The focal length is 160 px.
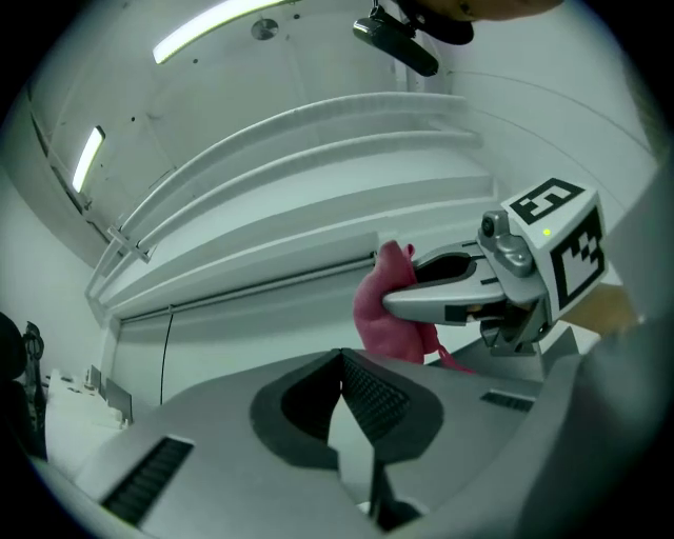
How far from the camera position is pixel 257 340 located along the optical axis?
0.770 metres

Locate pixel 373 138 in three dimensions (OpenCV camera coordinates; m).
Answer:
(0.157, -0.581, 0.570)

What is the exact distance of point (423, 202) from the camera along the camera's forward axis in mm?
825

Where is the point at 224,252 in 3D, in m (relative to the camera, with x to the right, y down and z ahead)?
(-0.736, -0.123, 0.913)

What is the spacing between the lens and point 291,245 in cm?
81.0

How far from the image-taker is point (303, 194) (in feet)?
2.714

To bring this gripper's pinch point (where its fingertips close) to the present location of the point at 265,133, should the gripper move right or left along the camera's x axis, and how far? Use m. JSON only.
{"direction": "left", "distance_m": 0.295}

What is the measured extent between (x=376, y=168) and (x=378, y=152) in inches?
6.59

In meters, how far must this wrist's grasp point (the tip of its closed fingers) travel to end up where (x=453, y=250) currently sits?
0.138

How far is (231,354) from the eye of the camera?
0.749 m

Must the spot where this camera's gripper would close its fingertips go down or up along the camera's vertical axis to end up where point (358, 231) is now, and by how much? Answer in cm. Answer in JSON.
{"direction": "up", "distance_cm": 25.2}

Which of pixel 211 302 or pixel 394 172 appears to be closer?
pixel 394 172

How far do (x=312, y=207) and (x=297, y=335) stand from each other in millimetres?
669

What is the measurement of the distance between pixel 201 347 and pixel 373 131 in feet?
5.104

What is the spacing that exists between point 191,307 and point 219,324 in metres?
0.426

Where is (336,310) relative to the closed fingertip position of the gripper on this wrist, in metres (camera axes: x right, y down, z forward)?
(-0.013, 0.144, 0.675)

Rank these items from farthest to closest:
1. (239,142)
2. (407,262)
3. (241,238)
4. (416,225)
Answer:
(241,238) > (416,225) > (239,142) > (407,262)

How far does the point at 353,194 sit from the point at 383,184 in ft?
0.626

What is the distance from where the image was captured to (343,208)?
2.774ft

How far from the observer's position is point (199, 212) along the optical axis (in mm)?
680

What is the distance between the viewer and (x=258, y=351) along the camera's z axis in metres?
0.739

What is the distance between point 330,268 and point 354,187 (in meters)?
0.479

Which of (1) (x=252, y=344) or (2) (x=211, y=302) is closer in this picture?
(1) (x=252, y=344)

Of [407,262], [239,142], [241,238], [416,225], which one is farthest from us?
[241,238]

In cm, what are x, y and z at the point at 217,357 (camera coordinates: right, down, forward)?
(-71.6, 51.8, 75.0)

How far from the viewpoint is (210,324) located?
2.886 ft

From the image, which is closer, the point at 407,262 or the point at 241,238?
the point at 407,262
